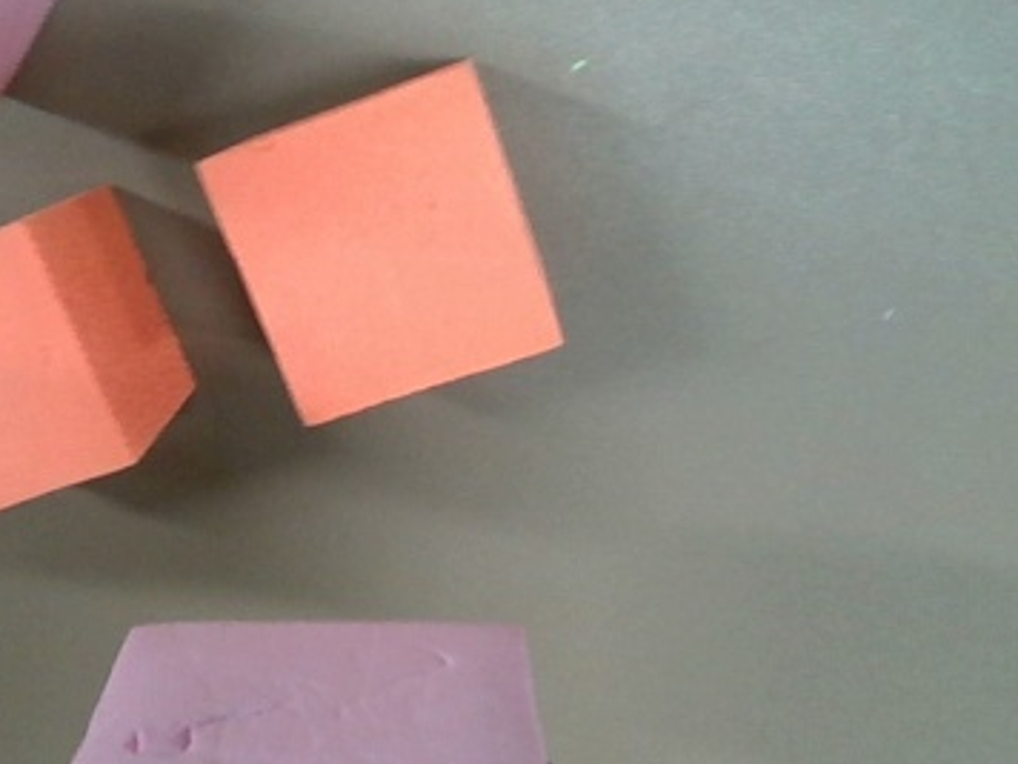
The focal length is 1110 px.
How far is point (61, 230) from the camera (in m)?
0.255
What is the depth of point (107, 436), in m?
0.252
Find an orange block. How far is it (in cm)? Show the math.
Location: (376, 227)
Endpoints: (334, 111), (428, 387)
Apparent span = sqrt((428 - 334)^2 + (387 - 111)^2) = 292 px
Physical span: about 6.2 cm
Distance = focal length * physical span / apparent span = 1110 * 6.2 / 292 = 23.6 cm
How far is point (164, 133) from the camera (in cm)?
28.6
